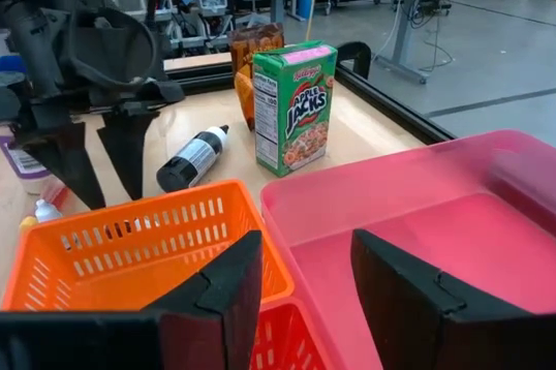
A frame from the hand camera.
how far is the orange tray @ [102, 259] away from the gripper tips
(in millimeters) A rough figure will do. 205 mm
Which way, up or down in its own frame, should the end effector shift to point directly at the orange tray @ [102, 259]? down
